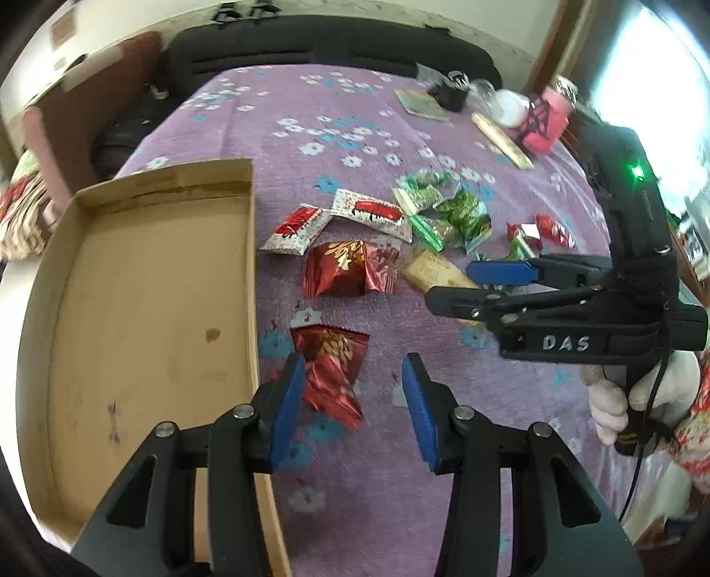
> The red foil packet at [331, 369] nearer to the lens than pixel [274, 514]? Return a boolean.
False
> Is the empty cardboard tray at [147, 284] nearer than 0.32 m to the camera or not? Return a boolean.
True
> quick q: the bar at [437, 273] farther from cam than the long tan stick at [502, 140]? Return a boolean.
False
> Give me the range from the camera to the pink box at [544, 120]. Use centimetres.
33.2 cm
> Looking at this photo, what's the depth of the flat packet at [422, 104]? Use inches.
15.4 in
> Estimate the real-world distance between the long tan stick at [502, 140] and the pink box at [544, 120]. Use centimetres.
11.9 cm
